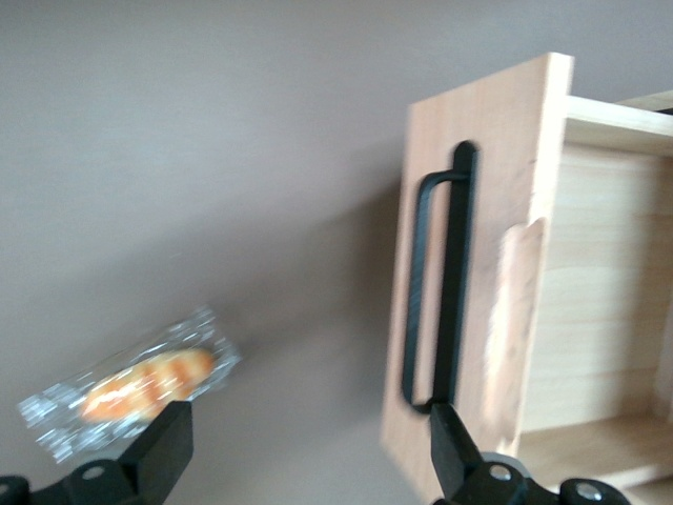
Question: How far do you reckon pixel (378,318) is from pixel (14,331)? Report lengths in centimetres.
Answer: 39.0

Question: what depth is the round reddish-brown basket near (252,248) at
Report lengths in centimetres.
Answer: Not found.

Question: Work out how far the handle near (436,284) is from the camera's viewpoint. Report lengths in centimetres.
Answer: 25.4

